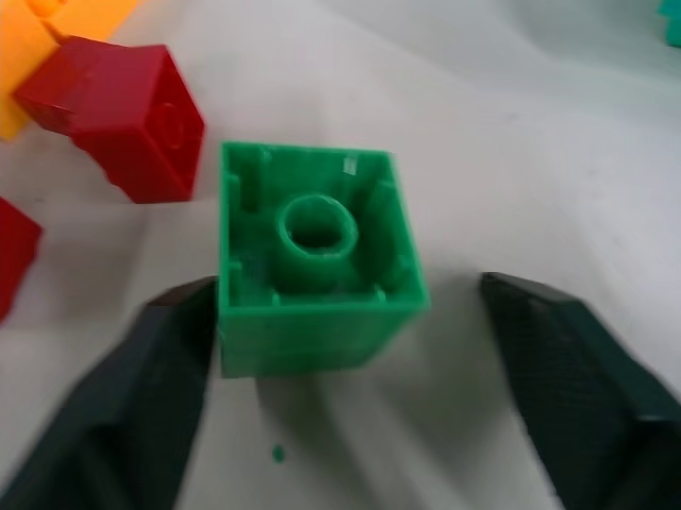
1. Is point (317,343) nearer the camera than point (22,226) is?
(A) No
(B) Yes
(B)
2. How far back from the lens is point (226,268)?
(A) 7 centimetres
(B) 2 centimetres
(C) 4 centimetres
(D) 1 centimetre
(A)
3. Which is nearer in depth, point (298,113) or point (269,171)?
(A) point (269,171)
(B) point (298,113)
(A)
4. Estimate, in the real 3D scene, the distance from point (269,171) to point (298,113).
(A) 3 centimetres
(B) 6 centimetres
(B)
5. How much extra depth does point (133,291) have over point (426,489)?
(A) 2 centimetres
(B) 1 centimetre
(A)
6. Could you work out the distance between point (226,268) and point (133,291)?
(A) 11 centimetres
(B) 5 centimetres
(B)
